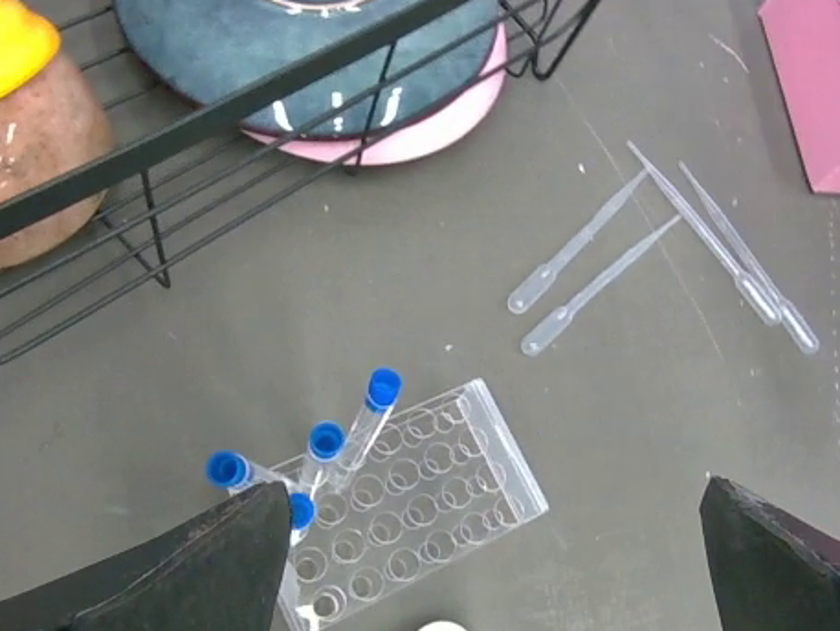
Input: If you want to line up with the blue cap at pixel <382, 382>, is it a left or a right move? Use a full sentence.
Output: Relative to my fingers, the blue cap at pixel <382, 382> is on my left.
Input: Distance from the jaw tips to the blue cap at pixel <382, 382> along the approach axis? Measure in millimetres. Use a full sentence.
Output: Moving straight along its axis, the tool tip reaches the level of the blue cap at pixel <382, 382> after 122mm.
